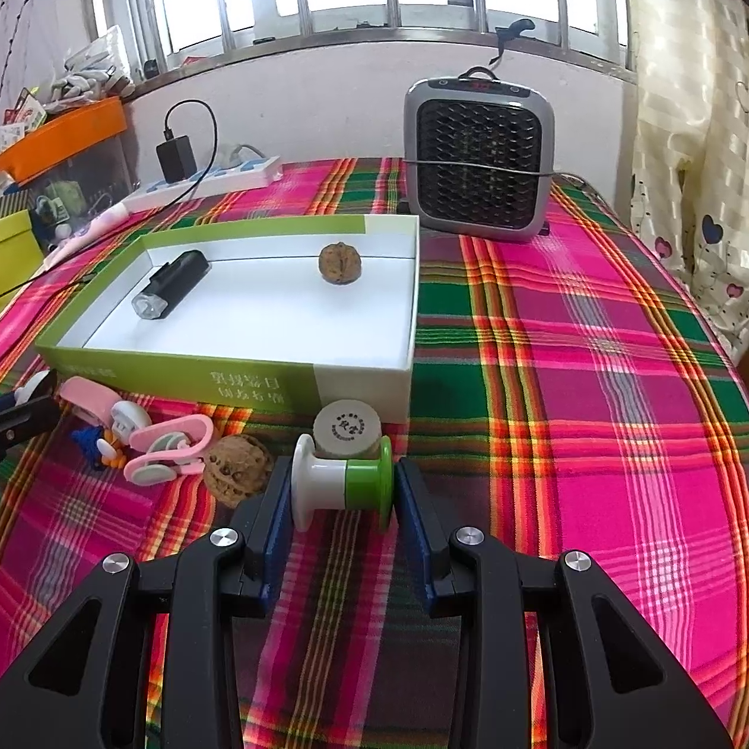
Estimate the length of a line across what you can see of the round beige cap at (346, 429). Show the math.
Physical span ≈ 2.6 cm
Edges: (313, 429), (381, 429)
Apparent span = 381 - 313 = 68 px
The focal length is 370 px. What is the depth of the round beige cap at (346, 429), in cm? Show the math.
Distance = focal length · physical span / apparent span = 370 · 2.6 / 68 = 14.1 cm
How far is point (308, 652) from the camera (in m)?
0.099
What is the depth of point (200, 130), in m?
0.512
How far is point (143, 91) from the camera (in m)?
0.448
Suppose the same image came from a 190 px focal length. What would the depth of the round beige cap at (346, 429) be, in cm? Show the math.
Distance = focal length · physical span / apparent span = 190 · 2.6 / 68 = 7.3 cm
